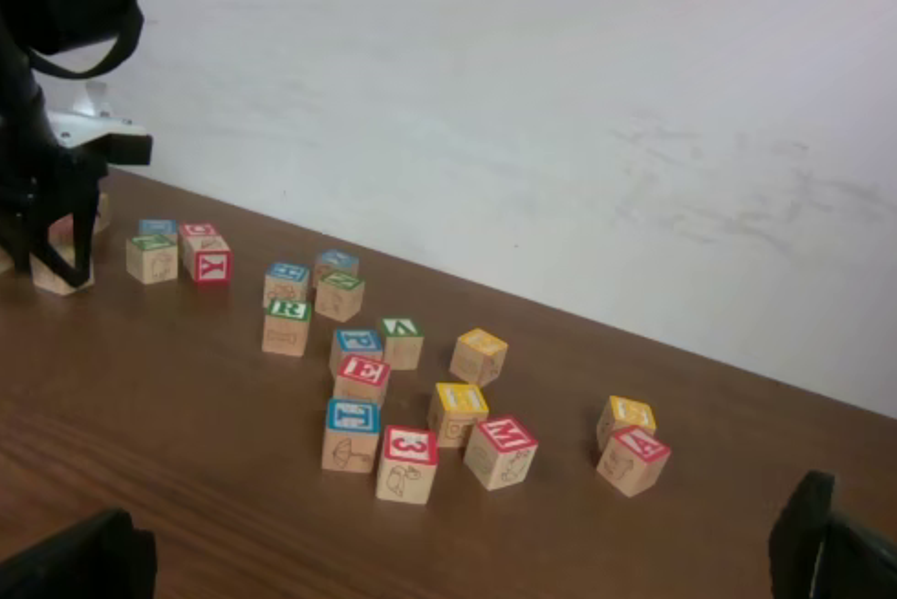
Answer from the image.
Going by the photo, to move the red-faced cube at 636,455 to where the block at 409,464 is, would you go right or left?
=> left
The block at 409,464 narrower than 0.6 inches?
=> no
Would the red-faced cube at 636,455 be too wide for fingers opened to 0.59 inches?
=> yes
